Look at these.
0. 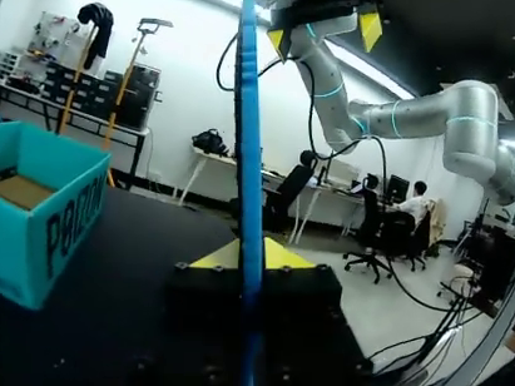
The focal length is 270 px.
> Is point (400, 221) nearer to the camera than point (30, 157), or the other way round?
point (30, 157)
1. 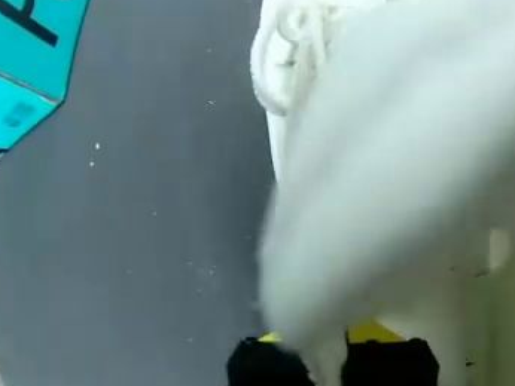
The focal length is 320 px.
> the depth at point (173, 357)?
18 cm
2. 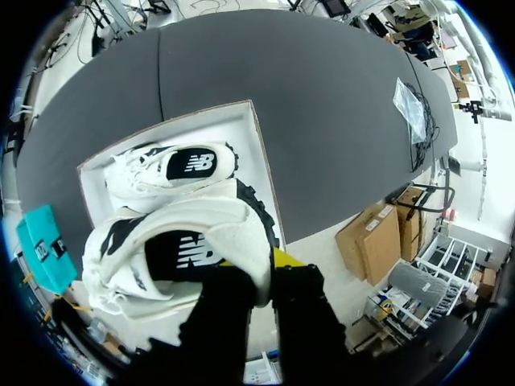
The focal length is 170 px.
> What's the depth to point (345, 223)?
139 cm
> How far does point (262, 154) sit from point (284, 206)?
17 cm
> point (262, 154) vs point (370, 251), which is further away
point (370, 251)
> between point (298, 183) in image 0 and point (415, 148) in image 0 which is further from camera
point (415, 148) in image 0
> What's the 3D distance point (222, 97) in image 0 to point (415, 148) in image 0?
345 cm
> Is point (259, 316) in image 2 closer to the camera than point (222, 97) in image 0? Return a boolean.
true
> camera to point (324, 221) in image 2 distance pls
43 cm
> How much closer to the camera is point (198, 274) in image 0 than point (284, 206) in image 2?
32 cm
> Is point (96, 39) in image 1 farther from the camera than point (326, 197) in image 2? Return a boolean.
false
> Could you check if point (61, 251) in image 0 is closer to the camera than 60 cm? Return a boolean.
true
